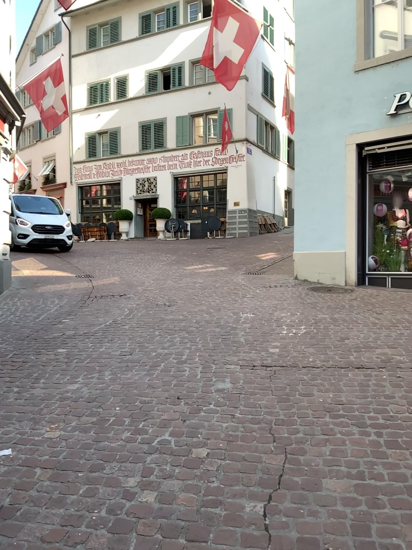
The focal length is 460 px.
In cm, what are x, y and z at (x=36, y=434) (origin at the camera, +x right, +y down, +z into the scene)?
(-105, 99, 281)

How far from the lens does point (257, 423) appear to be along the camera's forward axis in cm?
282

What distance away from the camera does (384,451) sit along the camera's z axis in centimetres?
244

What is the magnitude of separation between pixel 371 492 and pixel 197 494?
0.81 metres

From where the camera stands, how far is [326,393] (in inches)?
126

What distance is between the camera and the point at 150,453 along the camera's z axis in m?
2.53

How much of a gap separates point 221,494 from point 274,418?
808 millimetres

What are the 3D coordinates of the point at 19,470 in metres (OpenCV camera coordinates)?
(-1.00, 1.05, 2.44)

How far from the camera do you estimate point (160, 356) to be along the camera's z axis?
4223 mm

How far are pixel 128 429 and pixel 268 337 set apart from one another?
217 centimetres

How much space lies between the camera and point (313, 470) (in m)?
2.31

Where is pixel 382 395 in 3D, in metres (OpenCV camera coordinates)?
(1.19, 0.83, 3.12)

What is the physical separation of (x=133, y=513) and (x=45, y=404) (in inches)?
57.7

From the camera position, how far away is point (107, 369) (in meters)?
3.92

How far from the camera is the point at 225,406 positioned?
3.09m

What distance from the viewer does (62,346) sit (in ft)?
15.4
